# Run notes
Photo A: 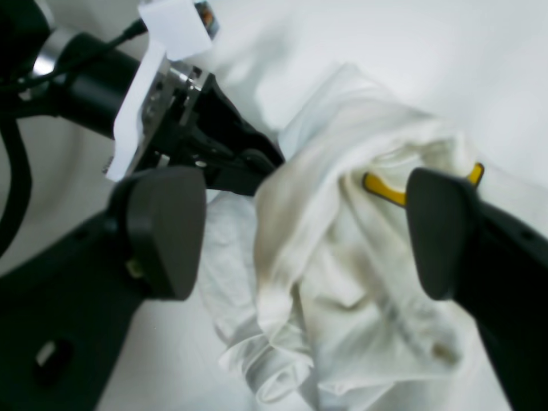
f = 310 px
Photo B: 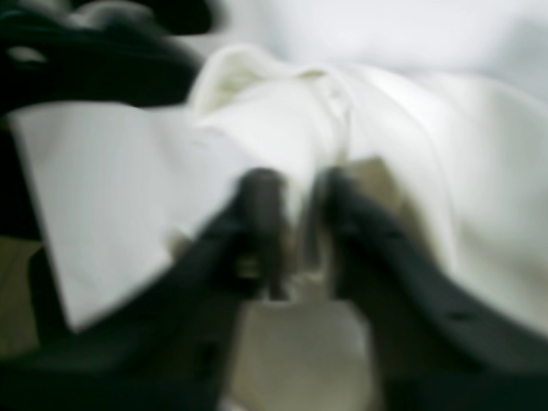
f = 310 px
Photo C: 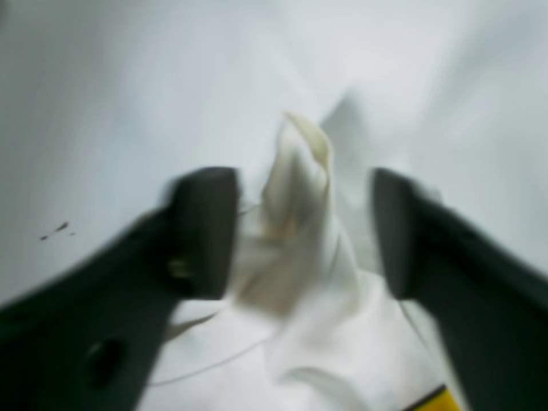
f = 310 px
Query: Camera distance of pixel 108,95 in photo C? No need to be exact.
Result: 25 cm
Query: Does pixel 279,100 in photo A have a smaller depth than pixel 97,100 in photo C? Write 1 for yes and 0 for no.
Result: 0
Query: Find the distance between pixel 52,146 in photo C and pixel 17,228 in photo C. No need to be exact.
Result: 7 cm
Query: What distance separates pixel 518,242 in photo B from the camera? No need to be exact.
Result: 17 cm
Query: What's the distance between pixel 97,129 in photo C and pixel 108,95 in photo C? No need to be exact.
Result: 3 cm
